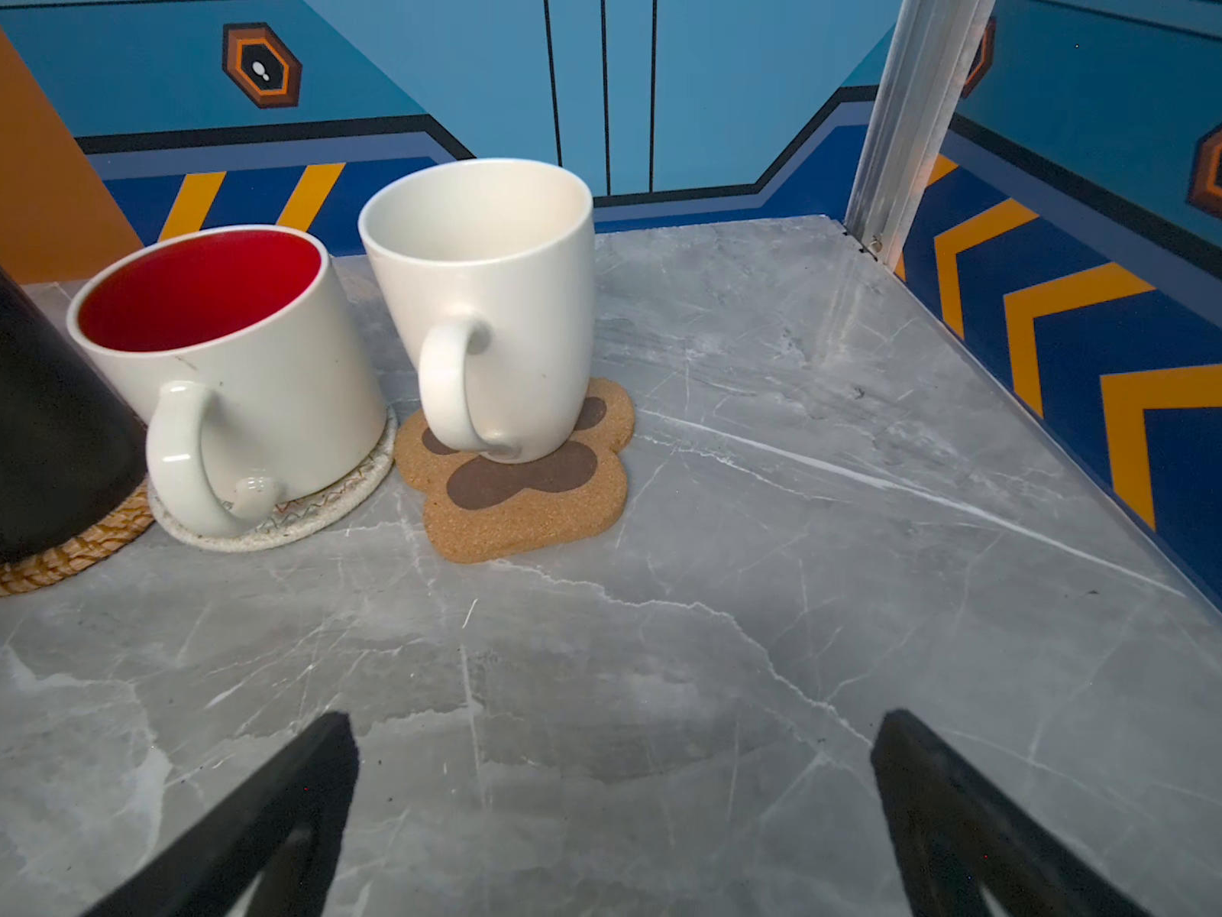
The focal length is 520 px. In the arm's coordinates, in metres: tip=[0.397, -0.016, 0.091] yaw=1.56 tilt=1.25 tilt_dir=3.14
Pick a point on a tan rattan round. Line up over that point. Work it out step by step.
Tan rattan round: at (65, 556)
Where the gripper would land: (620, 834)
Error right in the picture: about -0.230 m
Error up in the picture: about 0.091 m
Picture right, in the arm's axes = (cos(yaw), sin(yaw)) = (cos(1.56), sin(1.56)) = (0.011, 1.000)
Picture up, in the arm's axes = (-sin(yaw), cos(yaw)) = (-1.000, 0.011)
Move = error right * picture right + error up * picture up = -0.230 * (0.011, 1.000) + 0.091 * (-1.000, 0.011) = (-0.094, -0.229) m
Goal = tip + move = (0.397, -0.016) + (-0.094, -0.229) = (0.303, -0.245) m
Length of the move = sqrt((-0.094)^2 + (-0.229)^2) = 0.248 m
Already lined up (within 0.02 m)? 0.248 >= 0.02, so no
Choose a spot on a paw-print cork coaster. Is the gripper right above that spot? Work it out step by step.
Paw-print cork coaster: at (525, 524)
Where the gripper would land: (620, 834)
Error right in the picture: about -0.040 m
Error up in the picture: about 0.102 m
Picture right, in the arm's axes = (cos(yaw), sin(yaw)) = (cos(1.56), sin(1.56)) = (0.011, 1.000)
Picture up, in the arm's axes = (-sin(yaw), cos(yaw)) = (-1.000, 0.011)
Move = error right * picture right + error up * picture up = -0.040 * (0.011, 1.000) + 0.102 * (-1.000, 0.011) = (-0.102, -0.039) m
Goal = tip + move = (0.397, -0.016) + (-0.102, -0.039) = (0.295, -0.055) m
Length of the move = sqrt((-0.102)^2 + (-0.039)^2) = 0.109 m
Lined up (within 0.02 m)? 0.109 >= 0.02, so no
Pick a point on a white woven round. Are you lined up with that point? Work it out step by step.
White woven round: at (319, 516)
Where the gripper would land: (620, 834)
Error right in the picture: about -0.129 m
Error up in the picture: about 0.107 m
Picture right, in the arm's axes = (cos(yaw), sin(yaw)) = (cos(1.56), sin(1.56)) = (0.011, 1.000)
Picture up, in the arm's axes = (-sin(yaw), cos(yaw)) = (-1.000, 0.011)
Move = error right * picture right + error up * picture up = -0.129 * (0.011, 1.000) + 0.107 * (-1.000, 0.011) = (-0.108, -0.128) m
Goal = tip + move = (0.397, -0.016) + (-0.108, -0.128) = (0.289, -0.144) m
Length of the move = sqrt((-0.108)^2 + (-0.128)^2) = 0.167 m
Lined up (within 0.02 m)? 0.167 >= 0.02, so no
